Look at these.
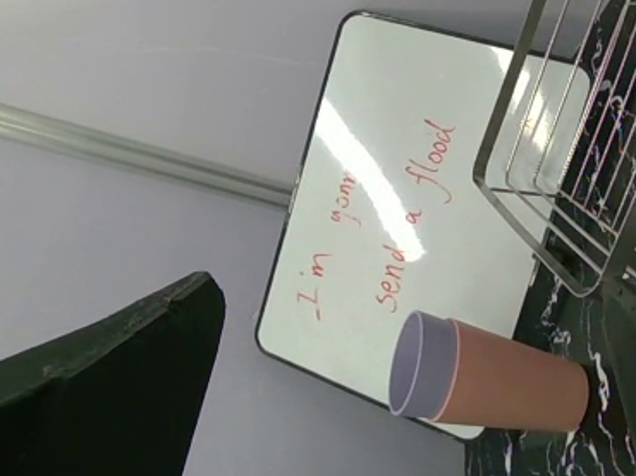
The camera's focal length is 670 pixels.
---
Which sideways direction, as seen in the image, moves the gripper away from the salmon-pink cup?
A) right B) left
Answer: B
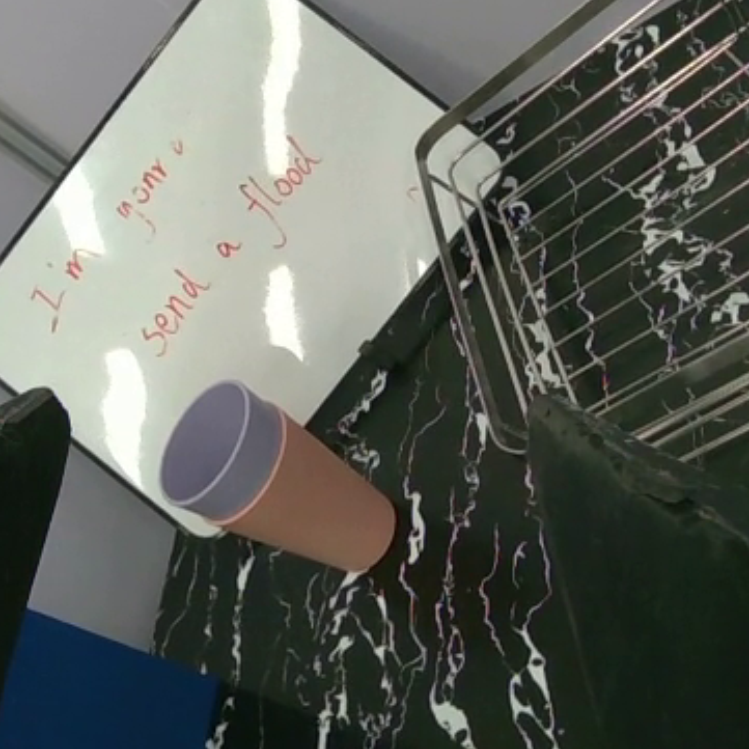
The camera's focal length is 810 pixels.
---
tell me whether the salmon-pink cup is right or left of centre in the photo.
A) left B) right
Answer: A
